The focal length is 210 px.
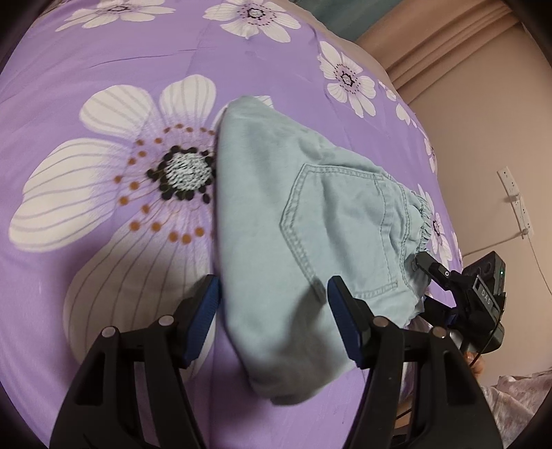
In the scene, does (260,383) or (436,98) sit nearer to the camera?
(260,383)

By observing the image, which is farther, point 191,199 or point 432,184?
point 432,184

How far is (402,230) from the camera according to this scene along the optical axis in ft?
0.580

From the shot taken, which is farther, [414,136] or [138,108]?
[414,136]

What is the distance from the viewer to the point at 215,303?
0.098 m

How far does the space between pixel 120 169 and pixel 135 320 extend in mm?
87

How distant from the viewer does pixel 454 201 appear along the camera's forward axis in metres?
0.923

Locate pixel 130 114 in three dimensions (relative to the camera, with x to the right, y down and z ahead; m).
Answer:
(-0.109, -0.082, 0.113)

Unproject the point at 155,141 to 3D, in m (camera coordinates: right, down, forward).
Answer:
(-0.083, -0.058, 0.119)

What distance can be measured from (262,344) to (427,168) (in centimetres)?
81.3

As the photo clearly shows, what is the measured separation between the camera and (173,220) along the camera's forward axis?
0.109m

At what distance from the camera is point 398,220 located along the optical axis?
174 mm

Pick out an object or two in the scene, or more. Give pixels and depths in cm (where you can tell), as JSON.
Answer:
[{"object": "folded pants", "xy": [304, 221], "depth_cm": 13.4}, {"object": "bed", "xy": [104, 52]}]

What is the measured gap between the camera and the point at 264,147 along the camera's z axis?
0.140 metres

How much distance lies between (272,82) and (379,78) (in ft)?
2.860

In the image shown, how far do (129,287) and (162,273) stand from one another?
20 millimetres

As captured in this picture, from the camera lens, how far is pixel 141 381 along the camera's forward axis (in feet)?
0.220

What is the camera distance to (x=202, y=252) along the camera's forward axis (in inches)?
4.40
